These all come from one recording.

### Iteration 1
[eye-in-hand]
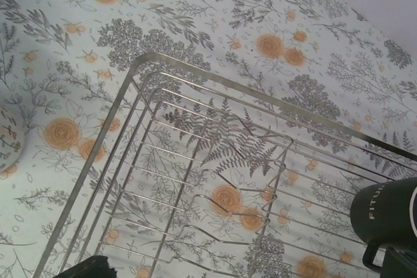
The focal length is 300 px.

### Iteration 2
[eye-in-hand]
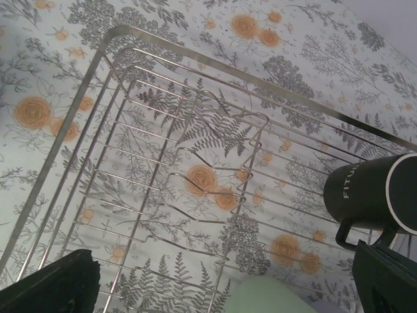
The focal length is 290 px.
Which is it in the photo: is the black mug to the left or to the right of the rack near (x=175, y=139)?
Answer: Right
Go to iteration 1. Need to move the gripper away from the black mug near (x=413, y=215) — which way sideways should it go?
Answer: Left
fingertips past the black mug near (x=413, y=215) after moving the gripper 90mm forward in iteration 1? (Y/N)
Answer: N
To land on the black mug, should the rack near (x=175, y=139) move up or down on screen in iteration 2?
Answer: Down
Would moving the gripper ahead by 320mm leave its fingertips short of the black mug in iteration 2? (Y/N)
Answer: N
